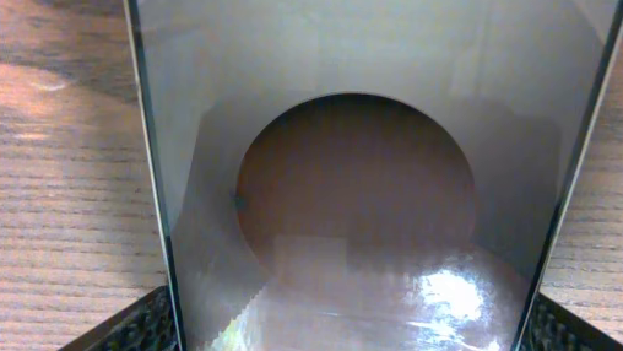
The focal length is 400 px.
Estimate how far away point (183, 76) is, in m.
0.07
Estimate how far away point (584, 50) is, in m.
0.07
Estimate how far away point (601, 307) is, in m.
0.10
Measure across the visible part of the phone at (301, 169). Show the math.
Real size ~ 8.6 cm
Edge pixels: (151, 169), (577, 169)
Apparent size = 577 - 151 = 426 px
